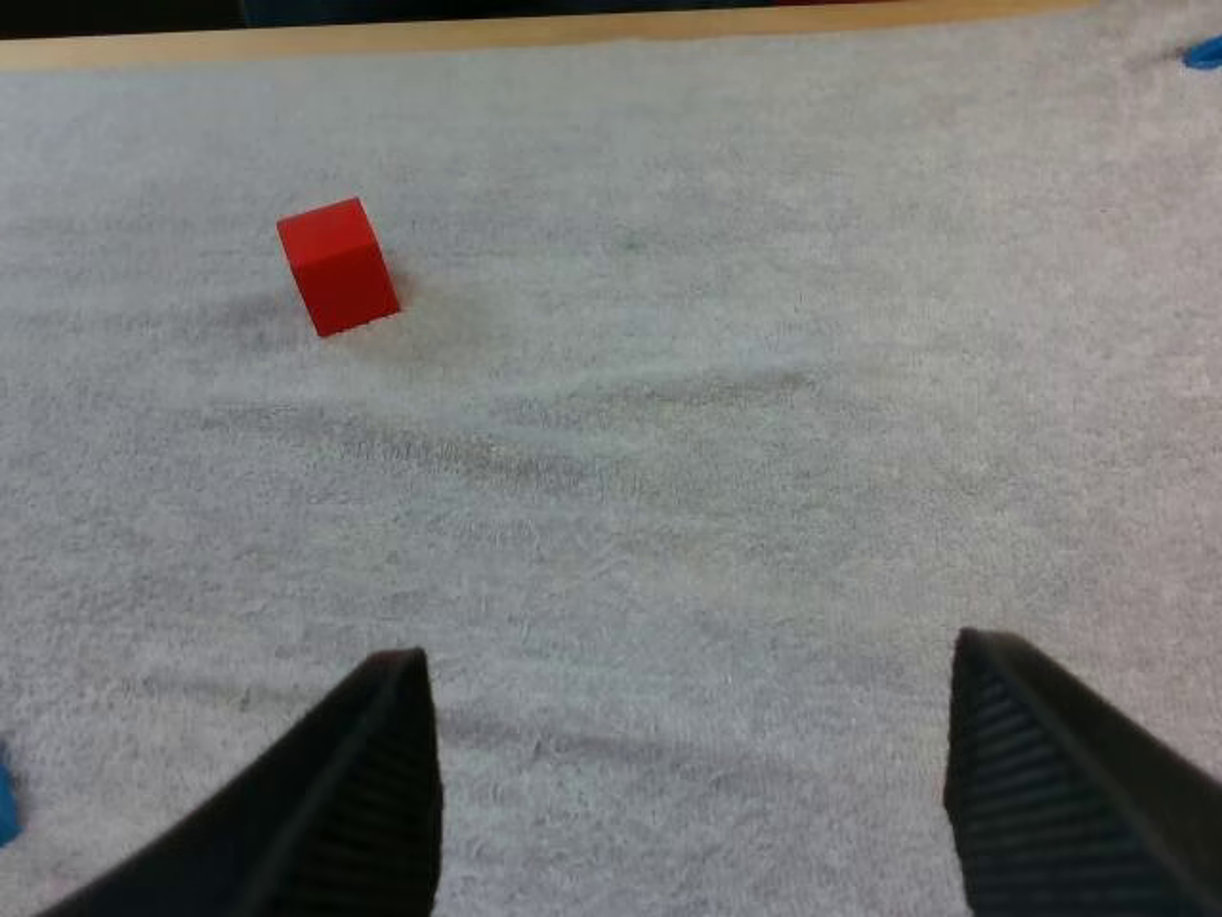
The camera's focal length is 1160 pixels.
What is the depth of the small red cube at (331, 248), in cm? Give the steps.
Actual size ≈ 5.6 cm
Edges: (317, 208), (358, 324)
Size in pixels = √((358 − 317)² + (324 − 208)²) = 123 px
Depth = focal length × actual size / size in pixels = 1160 × 5.6 / 123 = 52.8 cm
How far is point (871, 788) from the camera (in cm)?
34.0
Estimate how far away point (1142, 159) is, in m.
0.531
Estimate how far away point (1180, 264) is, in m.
0.479
